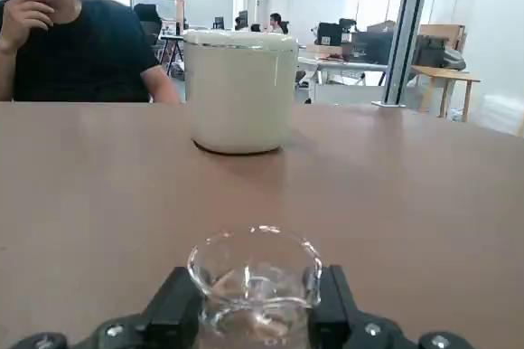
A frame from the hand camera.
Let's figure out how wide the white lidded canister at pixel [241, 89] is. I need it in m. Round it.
0.13
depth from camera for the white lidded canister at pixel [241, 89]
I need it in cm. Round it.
39
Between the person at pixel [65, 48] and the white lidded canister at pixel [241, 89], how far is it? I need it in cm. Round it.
90
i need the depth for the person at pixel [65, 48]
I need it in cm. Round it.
101
